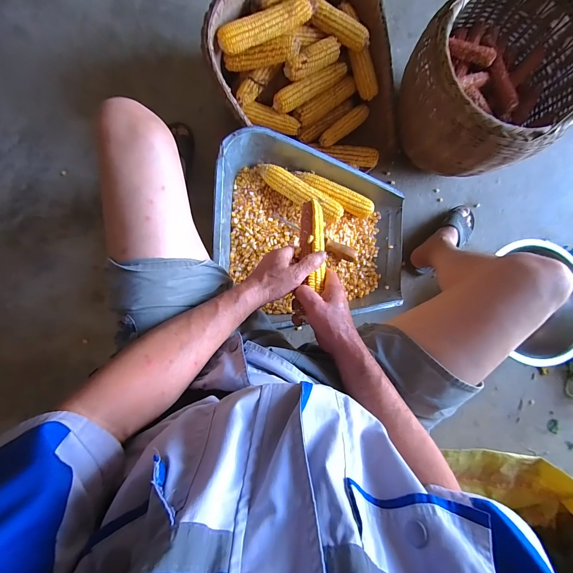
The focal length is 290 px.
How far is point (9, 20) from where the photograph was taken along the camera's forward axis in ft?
2.477

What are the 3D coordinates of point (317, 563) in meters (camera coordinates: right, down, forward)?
(0.018, 0.155, 0.162)

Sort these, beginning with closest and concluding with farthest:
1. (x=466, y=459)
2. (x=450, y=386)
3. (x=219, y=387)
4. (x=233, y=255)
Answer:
(x=219, y=387)
(x=450, y=386)
(x=233, y=255)
(x=466, y=459)

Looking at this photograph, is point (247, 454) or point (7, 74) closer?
point (247, 454)

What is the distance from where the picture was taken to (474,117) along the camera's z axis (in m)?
0.602

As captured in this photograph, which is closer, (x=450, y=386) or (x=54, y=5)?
(x=450, y=386)

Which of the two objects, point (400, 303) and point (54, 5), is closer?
point (400, 303)

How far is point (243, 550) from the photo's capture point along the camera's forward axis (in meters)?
0.173

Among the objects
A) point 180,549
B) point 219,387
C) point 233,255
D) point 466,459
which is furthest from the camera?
point 466,459

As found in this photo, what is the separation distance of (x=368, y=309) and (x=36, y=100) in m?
0.998

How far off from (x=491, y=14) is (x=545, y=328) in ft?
2.814

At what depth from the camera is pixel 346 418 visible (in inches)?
11.03

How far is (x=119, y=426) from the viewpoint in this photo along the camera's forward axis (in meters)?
0.286

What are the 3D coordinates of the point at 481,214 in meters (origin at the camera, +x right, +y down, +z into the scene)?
(0.618, -0.227, 0.917)

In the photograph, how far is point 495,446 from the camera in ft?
2.825

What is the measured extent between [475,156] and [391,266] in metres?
0.320

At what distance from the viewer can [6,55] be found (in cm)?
73.1

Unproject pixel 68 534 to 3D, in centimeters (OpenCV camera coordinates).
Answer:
(-14.2, 16.1, 18.8)

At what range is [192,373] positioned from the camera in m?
0.341

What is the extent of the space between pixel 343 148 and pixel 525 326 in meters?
0.640

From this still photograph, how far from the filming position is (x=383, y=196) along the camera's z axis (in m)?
0.757

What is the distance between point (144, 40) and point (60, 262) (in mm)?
688

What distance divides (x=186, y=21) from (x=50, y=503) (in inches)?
45.32
